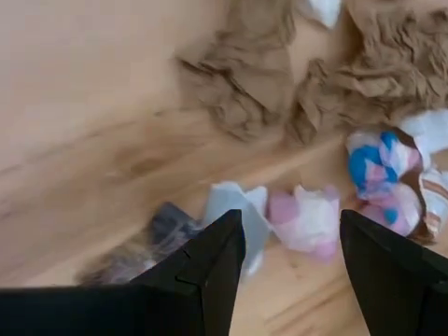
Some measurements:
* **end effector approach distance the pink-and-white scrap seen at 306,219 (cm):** 9
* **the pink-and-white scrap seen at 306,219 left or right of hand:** right
